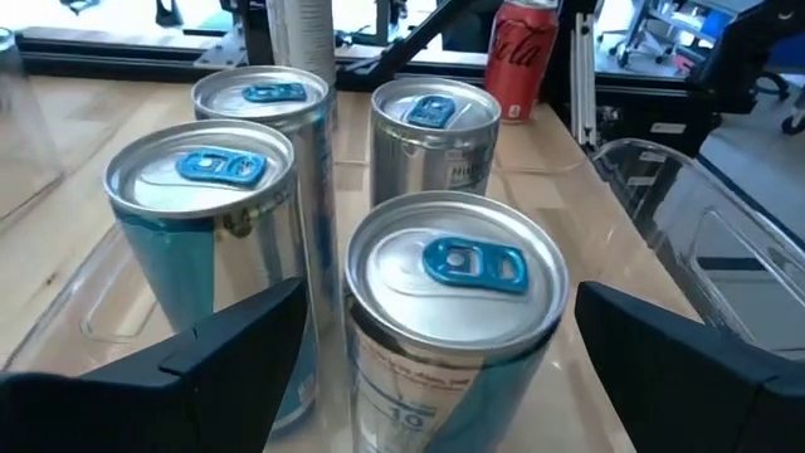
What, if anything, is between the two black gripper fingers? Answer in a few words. A silver-and-blue drinks can
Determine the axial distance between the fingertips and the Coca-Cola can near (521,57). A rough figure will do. Approx. 36 cm.
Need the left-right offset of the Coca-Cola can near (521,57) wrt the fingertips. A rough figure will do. 11 cm to the right.
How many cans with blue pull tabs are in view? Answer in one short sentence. There are four cans with blue pull tabs.
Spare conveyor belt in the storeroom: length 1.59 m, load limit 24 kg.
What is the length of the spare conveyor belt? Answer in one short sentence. The spare conveyor belt is 1.59 m long.
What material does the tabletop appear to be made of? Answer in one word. Wood
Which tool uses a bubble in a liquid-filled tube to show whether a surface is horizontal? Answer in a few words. A spirit level
